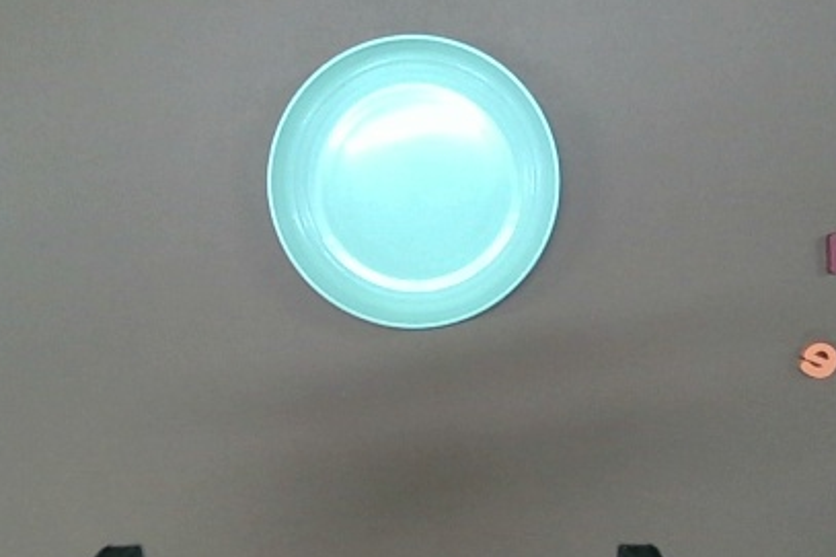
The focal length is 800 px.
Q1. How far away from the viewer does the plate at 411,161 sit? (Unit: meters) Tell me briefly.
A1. From where the picture was taken, the plate at 411,161 is about 0.555 m away.

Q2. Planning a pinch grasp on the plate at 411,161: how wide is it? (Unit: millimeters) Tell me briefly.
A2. To fit around the plate at 411,161, the fingers should spread 196 mm.

